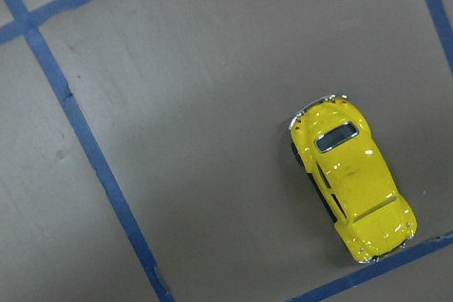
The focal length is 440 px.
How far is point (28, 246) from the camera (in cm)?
29.6
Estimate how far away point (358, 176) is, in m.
0.26
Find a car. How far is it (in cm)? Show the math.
Position in the image: (338, 154)
Opposite edges: (311, 103), (392, 250)
Size in the image = √((392 - 311)² + (250 - 103)²) = 168 px
Physical size ≈ 10.8 cm
Depth = focal length × physical size / size in the image = 440 × 10.8 / 168 = 28.3 cm
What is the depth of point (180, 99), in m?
0.28
